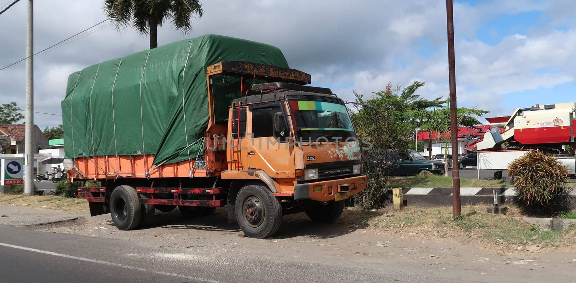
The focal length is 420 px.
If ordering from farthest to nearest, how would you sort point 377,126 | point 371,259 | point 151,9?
1. point 151,9
2. point 377,126
3. point 371,259

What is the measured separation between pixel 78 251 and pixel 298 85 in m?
5.09

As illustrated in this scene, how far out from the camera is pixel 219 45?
8.43m

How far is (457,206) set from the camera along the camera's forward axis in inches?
321

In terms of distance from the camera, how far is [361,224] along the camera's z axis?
8891mm

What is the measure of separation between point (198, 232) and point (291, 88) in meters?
3.81

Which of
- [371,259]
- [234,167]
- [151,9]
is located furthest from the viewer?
[151,9]

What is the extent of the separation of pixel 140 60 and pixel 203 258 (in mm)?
5159

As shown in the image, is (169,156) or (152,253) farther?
(169,156)

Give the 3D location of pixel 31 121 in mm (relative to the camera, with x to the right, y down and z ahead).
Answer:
(-11049, -870, 17906)

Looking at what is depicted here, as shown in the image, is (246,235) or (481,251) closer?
(481,251)

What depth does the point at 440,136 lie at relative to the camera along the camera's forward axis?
17125 mm

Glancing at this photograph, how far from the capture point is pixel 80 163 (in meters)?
11.0

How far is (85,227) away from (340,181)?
7.06 metres

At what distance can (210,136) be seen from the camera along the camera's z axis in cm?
830

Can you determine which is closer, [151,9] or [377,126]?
[377,126]

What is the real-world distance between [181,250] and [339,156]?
3332 millimetres

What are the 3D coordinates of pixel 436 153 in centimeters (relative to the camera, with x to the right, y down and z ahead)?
(1724, 138, 4831)

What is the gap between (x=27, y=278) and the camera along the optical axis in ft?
18.8

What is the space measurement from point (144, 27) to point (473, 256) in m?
14.6

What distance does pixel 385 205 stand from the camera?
10.7 meters

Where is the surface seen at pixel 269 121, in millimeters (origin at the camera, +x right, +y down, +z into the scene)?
(-333, -363, 7602)

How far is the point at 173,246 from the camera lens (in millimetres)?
7711
